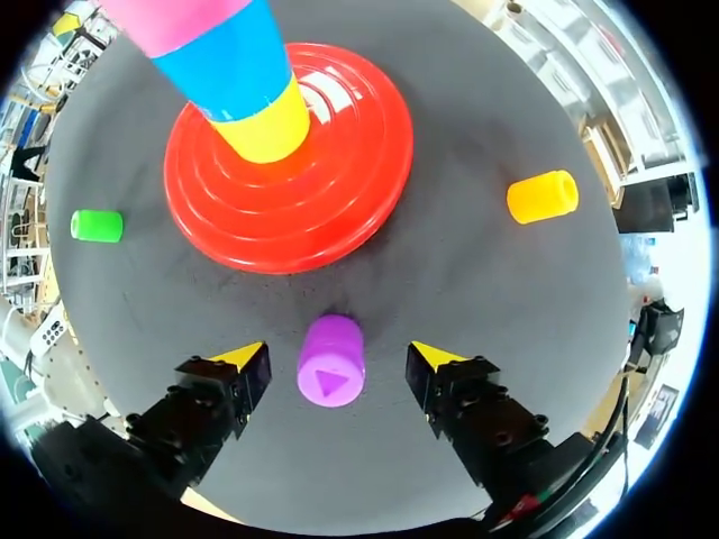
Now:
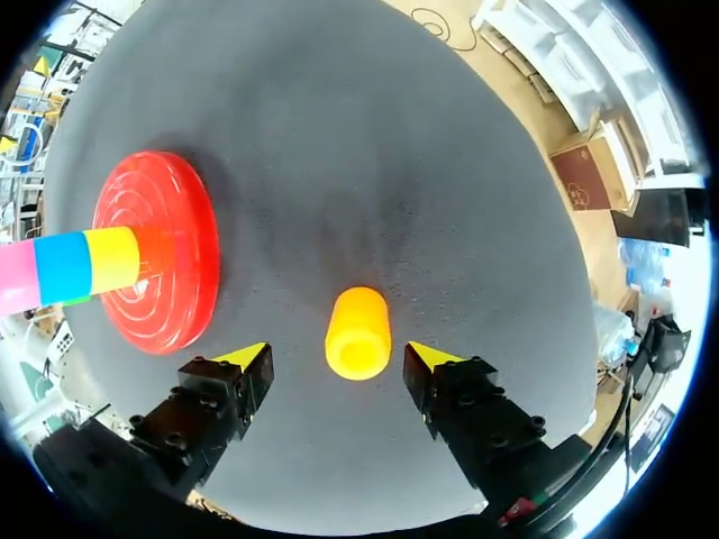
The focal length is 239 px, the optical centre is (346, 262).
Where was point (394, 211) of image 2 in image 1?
[526, 139]
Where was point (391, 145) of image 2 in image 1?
[515, 101]
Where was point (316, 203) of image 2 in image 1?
[485, 122]
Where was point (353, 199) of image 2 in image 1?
[505, 125]
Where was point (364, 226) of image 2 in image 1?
[514, 143]
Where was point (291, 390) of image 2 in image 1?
[470, 293]
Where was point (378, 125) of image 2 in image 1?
[505, 88]
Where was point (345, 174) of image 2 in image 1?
[497, 110]
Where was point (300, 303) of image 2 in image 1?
[484, 192]
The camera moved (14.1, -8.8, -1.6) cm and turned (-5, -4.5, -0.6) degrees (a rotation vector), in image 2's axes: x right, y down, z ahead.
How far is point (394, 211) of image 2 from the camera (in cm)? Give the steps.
Match in image 1: (526, 139)
Lens distortion: too large to triangulate
Depth: about 13.5 cm
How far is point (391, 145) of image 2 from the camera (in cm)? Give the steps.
Match in image 1: (515, 101)
Lens distortion: too large to triangulate
Depth: about 12.8 cm
